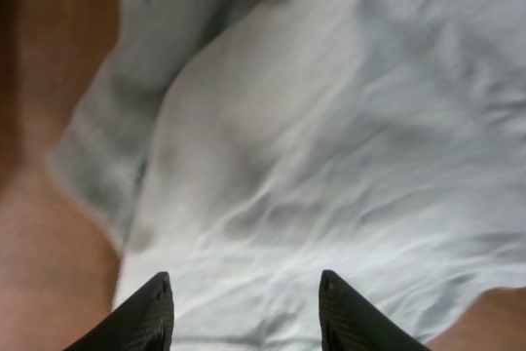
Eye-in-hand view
Question: how far away is the grey garment at (352, 150) from the camera in this shot
Roughly is fine. Write numbers in words.
Answer: fourteen centimetres

Question: What left/right and up/down correction puts the grey garment at (352, 150) dead ahead of the jaws? Roughly is fine. Write numbers in words.
Answer: five centimetres right; two centimetres up

